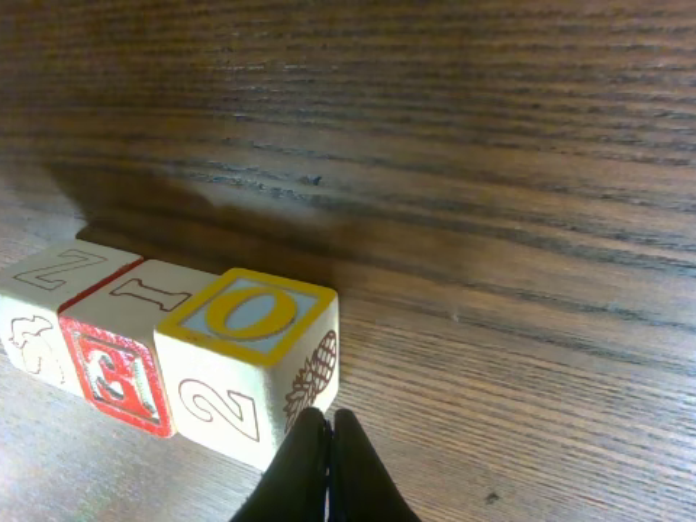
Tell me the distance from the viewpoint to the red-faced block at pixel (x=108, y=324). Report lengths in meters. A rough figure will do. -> The depth is 0.11 m.
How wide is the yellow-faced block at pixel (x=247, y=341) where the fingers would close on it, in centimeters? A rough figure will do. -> I'd say 4 cm.
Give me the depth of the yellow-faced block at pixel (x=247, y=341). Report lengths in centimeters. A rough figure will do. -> Somewhere near 9 cm.
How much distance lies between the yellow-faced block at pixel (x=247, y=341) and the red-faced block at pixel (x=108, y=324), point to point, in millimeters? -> Around 36 mm, point to point.
